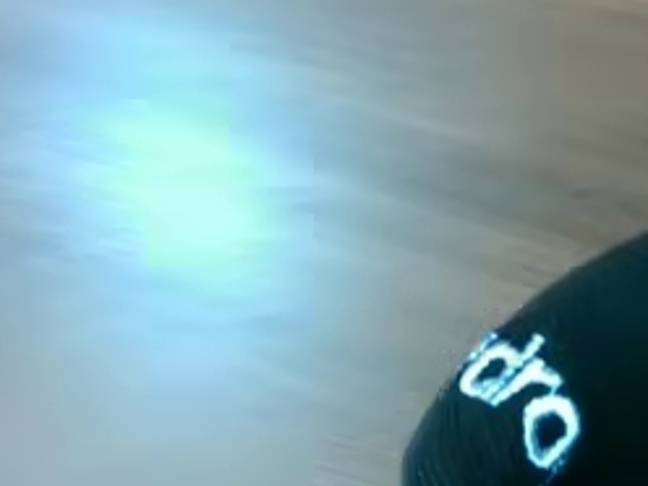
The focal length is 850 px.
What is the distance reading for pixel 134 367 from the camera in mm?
205

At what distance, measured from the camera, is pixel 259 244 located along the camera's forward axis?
199 millimetres

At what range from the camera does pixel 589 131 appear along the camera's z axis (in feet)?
0.574

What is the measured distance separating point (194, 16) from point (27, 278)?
75 mm

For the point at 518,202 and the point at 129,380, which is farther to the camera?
the point at 129,380

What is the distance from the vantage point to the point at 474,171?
0.183m

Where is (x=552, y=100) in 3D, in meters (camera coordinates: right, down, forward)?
(0.050, -0.031, 0.179)

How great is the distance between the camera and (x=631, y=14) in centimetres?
17.6

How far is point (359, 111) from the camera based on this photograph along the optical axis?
195 mm

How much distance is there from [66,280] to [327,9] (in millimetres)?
90

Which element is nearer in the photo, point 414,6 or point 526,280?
point 526,280

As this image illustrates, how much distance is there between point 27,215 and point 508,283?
0.121 meters

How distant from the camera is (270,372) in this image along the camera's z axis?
192 mm

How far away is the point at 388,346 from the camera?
0.602 ft

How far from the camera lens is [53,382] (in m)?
0.212

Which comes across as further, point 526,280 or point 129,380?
point 129,380

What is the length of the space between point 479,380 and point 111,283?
131 mm

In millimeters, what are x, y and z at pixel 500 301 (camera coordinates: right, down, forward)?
(37, 12, 176)

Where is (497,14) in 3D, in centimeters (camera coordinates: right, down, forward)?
(3.9, -5.2, 18.7)

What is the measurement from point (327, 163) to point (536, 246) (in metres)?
0.052

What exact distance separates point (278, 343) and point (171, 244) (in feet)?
0.119
